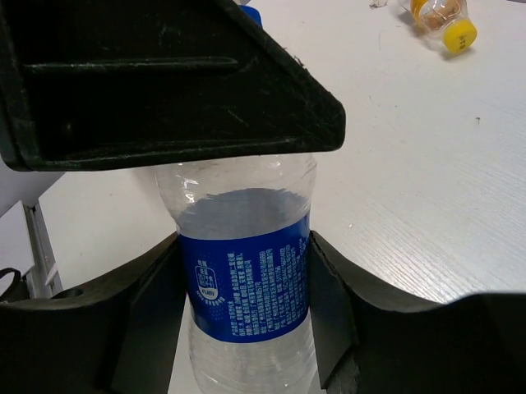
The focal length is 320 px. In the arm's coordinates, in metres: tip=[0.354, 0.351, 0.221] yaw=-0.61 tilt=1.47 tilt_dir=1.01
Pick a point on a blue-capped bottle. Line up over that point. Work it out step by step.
Blue-capped bottle: at (247, 282)
Going straight down, the gripper lands at: (249, 237)
Gap right in the image ≈ 0.007 m
Gap up in the image ≈ -0.028 m
Image right, in the arm's axes = (cos(yaw), sin(yaw)) = (cos(-0.61), sin(-0.61)) = (0.820, -0.573)
Image up, in the arm's axes = (-sin(yaw), cos(yaw)) = (0.573, 0.820)
Move = gap right · image right + gap up · image up = 0.007 · (0.820, -0.573) + (-0.028) · (0.573, 0.820) = (-0.010, -0.027) m
Target = tip + move = (0.354, 0.351) + (-0.010, -0.027) = (0.344, 0.324) m
Length of the move = √((-0.010)² + (-0.027)²) = 0.029 m
Already lined up (within 0.02 m)? 0.029 ≥ 0.02, so no
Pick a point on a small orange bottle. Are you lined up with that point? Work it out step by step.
Small orange bottle: at (436, 16)
Going straight down, the gripper lands at: (249, 237)
Gap right in the image ≈ 0.171 m
Gap up in the image ≈ 0.337 m
Image right, in the arm's axes = (cos(yaw), sin(yaw)) = (cos(-0.61), sin(-0.61)) = (0.820, -0.573)
Image up, in the arm's axes = (-sin(yaw), cos(yaw)) = (0.573, 0.820)
Move = gap right · image right + gap up · image up = 0.171 · (0.820, -0.573) + 0.337 · (0.573, 0.820) = (0.333, 0.178) m
Target = tip + move = (0.354, 0.351) + (0.333, 0.178) = (0.687, 0.529) m
Length of the move = √(0.333² + 0.178²) = 0.378 m
Lined up (within 0.02 m)? 0.378 ≥ 0.02, so no
